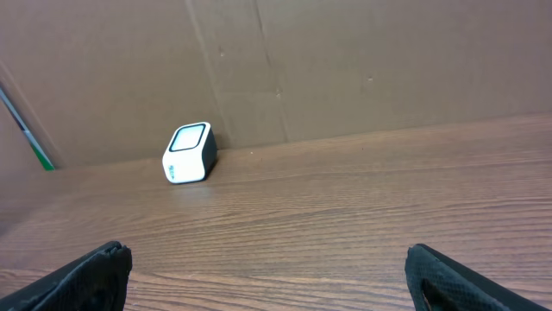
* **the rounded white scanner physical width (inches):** 4.8
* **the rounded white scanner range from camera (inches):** 22.3
